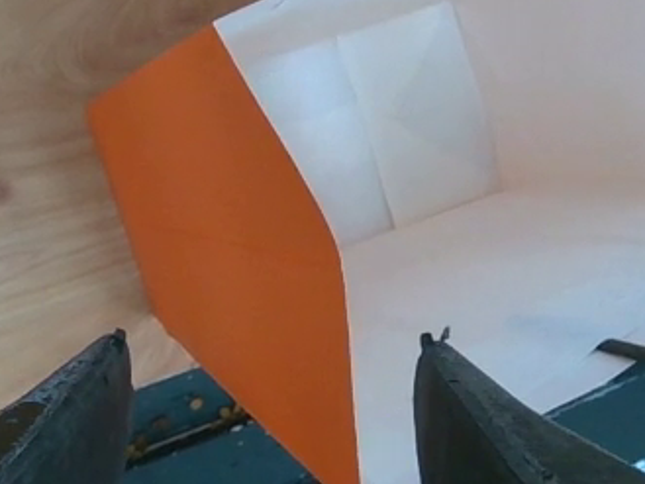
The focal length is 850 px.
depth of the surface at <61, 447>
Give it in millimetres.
96 millimetres
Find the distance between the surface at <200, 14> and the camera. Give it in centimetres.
42.5 centimetres
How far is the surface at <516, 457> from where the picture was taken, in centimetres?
9.4 centimetres
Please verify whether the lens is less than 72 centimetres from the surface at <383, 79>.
Yes
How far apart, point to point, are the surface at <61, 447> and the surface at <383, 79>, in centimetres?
32.5 centimetres
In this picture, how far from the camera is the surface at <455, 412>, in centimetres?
11.5 centimetres
